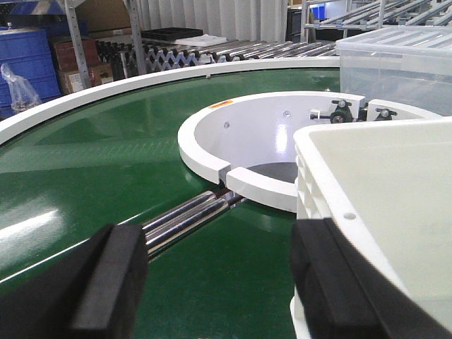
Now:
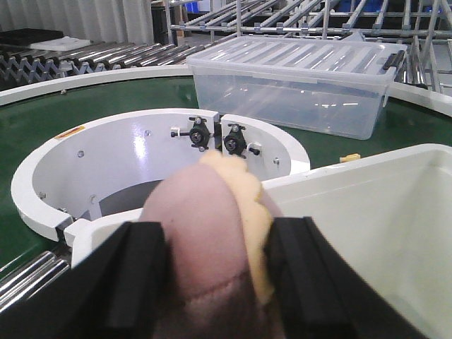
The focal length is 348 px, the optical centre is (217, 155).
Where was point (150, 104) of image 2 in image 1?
[288, 89]
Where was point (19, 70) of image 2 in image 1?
[165, 62]
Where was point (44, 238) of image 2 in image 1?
[206, 180]
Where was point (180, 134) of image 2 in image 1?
[320, 117]
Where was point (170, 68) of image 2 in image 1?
[307, 59]
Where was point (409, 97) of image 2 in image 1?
out of view
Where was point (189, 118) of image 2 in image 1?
[332, 101]
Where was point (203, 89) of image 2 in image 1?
[348, 74]
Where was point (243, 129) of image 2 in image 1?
[393, 115]
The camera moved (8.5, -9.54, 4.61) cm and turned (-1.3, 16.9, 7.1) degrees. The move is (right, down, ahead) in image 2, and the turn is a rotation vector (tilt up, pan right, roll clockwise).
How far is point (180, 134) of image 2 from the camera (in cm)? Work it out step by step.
Match in image 1: (320, 117)
Lens distortion: small
Without the rotation = (320, 117) rotated by (1.3, -16.9, -7.1) degrees = (209, 105)
Disparity in x = 209 - 180 = 29 px
Pixels from centre = 209 - 217 = -8 px
Depth = (focal length * move right - pixels from centre * move ahead) / disparity = (348 * 8.5 - (-8) * 4.61) / 29 = (2958 - (-36.88)) / 29 = 2994.88 / 29 = 103.3 cm
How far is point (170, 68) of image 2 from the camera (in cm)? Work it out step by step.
Match in image 1: (307, 59)
Lens distortion: small
Without the rotation = (307, 59) rotated by (1.3, -16.9, -7.1) degrees = (190, 49)
Disparity in x = 190 - 170 = 20 px
Pixels from centre = 190 - 217 = -27 px
Depth = (focal length * move right - pixels from centre * move ahead) / disparity = (348 * 8.5 - (-27) * 4.61) / 20 = (2958 - (-124.47)) / 20 = 3082.47 / 20 = 154.1 cm
